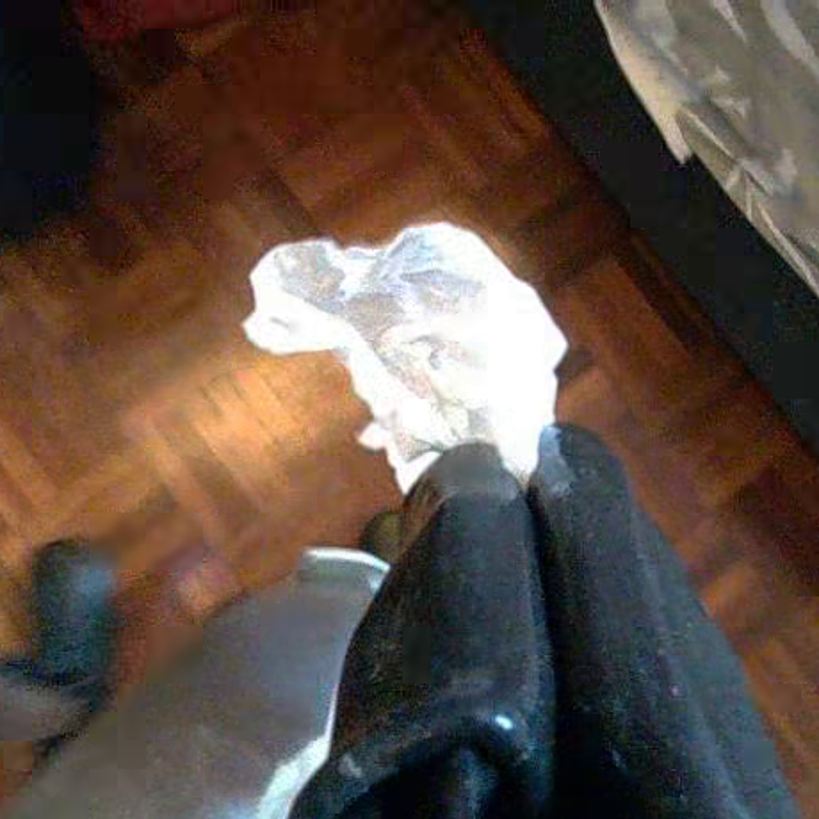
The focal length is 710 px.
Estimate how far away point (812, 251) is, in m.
0.357
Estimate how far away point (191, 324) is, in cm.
62.5
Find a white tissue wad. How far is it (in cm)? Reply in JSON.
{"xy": [449, 346], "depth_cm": 10.5}
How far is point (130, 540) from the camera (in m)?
0.606
